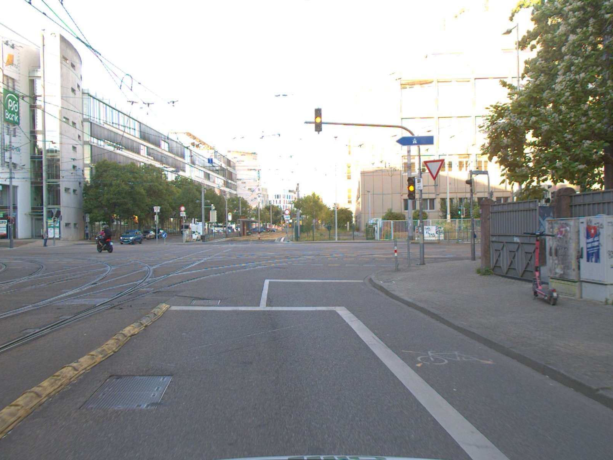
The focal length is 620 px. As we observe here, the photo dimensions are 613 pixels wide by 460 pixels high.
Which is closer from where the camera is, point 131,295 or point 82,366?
point 82,366

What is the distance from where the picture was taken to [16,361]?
24.2 feet

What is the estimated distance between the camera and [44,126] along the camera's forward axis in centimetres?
7777

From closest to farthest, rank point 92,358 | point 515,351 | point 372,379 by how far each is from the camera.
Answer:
1. point 372,379
2. point 92,358
3. point 515,351

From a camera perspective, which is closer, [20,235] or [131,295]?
[131,295]

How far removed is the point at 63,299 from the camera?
14.2m

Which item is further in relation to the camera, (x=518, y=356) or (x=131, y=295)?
(x=131, y=295)

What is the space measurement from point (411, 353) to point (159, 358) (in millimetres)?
3118

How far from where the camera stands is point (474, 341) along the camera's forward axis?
342 inches

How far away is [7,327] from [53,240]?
2886 inches

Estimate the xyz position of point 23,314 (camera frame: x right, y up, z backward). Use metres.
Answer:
(-5.36, -1.52, -11.72)

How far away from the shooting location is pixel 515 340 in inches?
323

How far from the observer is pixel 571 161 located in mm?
18747

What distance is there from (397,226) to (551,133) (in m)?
48.5

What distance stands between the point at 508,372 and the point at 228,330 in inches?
177

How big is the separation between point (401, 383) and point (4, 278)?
741 inches

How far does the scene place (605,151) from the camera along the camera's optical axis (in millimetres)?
23405

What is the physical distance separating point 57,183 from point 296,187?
30548 mm

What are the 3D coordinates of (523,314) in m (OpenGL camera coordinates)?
(3.60, -1.33, -10.27)

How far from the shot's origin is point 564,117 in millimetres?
19856

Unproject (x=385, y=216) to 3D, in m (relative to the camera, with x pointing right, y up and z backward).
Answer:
(8.67, 1.40, -67.71)

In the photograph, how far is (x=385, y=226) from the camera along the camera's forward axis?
67457mm

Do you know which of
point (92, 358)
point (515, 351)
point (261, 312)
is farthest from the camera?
point (261, 312)
